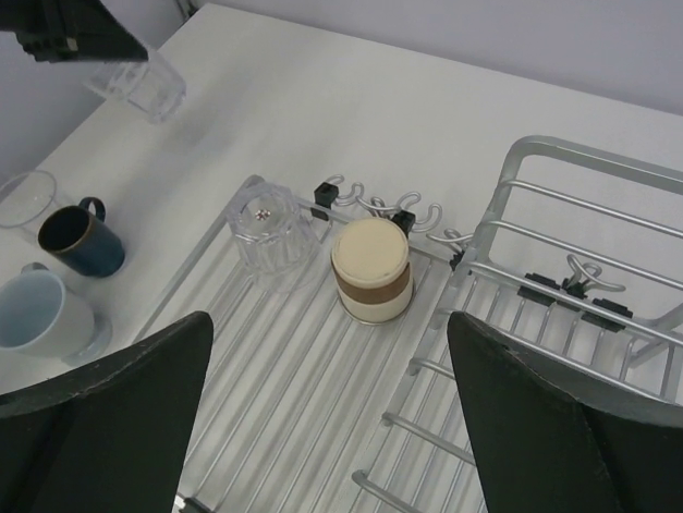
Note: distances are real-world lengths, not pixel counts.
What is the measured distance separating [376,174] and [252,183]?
17.3 centimetres

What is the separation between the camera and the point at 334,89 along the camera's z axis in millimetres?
643

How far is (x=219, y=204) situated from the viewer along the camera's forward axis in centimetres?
56.5

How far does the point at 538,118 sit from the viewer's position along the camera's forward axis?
56.5 centimetres

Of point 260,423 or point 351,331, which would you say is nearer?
point 260,423

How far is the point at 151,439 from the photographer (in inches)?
3.97

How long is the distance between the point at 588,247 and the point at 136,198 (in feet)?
1.89

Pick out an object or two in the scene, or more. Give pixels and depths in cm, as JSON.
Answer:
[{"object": "tan-and-brown cup", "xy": [372, 270], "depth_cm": 34.7}, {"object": "pale blue cup", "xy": [40, 313], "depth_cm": 45.1}, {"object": "dark blue mug", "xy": [82, 240], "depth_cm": 46.7}]

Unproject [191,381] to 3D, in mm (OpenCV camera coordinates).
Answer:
(-45, 38, 127)

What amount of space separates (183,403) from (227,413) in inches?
13.39

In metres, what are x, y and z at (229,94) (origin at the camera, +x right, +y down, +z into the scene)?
(-0.177, -0.255, 0.671)

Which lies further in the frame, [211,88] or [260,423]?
[211,88]

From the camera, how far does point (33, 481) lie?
62 mm

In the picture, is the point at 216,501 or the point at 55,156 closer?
the point at 216,501

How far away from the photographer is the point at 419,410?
0.40 meters

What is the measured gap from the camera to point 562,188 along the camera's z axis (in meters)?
0.51

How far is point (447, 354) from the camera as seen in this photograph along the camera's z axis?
1.412ft

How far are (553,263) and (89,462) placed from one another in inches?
18.82
